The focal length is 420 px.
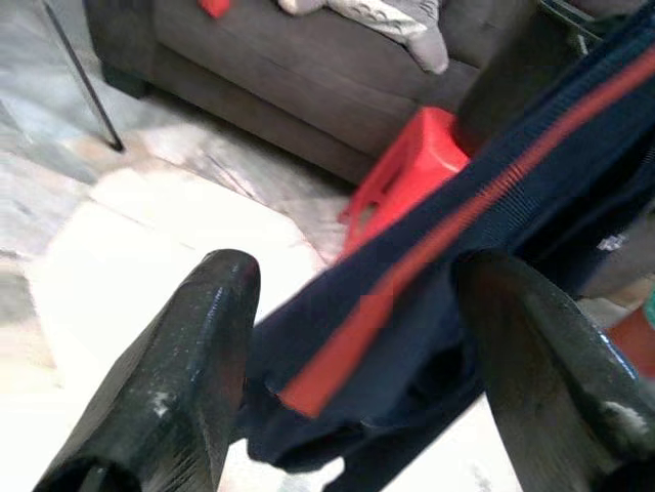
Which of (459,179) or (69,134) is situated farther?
(69,134)

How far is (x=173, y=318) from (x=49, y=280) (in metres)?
0.879

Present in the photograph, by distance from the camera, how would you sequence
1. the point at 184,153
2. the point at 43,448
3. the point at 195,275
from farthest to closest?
the point at 184,153, the point at 43,448, the point at 195,275

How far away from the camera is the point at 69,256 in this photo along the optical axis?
2.704ft

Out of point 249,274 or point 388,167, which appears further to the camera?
point 388,167

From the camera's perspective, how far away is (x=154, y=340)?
0.204ft

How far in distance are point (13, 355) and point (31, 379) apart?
0.054 m

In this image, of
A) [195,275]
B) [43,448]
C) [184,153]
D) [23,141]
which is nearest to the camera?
[195,275]

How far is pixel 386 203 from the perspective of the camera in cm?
94.5

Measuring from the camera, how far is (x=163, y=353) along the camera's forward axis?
0.060 meters

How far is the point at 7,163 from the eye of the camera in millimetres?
896

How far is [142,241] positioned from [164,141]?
14.37 inches

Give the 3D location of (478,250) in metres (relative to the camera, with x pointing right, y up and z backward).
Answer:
(0.032, -0.001, -0.092)

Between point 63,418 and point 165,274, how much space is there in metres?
0.323

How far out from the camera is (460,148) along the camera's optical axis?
93.8cm

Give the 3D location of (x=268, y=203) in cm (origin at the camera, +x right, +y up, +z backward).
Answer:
(-17.8, 11.7, -116.2)

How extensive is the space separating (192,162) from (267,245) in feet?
1.076

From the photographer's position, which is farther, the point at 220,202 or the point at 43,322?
the point at 220,202

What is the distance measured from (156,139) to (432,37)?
32.33 inches

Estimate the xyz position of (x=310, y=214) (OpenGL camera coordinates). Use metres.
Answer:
(-0.062, 0.089, -1.207)

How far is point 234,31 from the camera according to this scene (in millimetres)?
1002

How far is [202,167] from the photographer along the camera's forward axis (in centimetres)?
114.1

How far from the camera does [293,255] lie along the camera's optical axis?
1.070 metres
